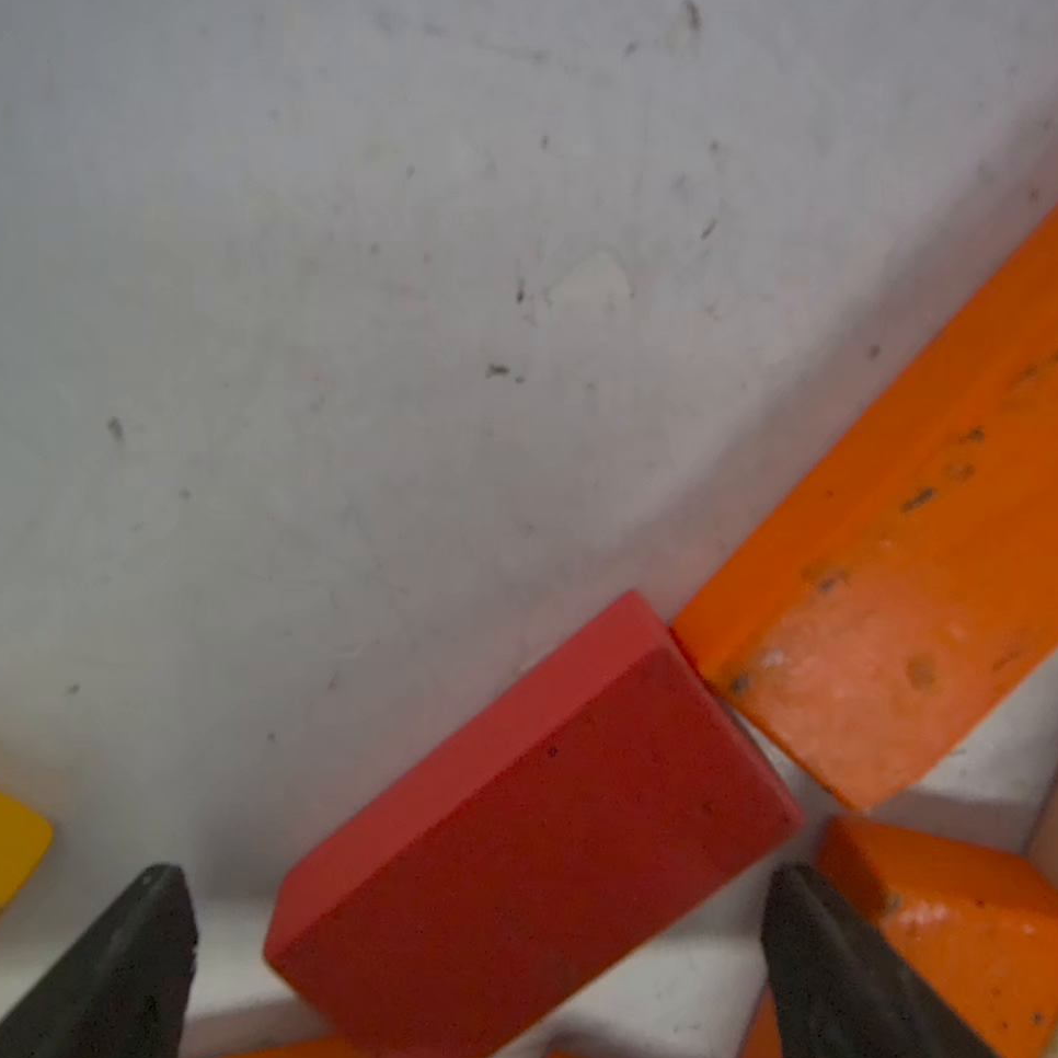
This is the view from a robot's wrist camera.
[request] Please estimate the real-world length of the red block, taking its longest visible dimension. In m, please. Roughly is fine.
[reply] 0.06
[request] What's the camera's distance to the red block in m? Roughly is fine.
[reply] 0.09
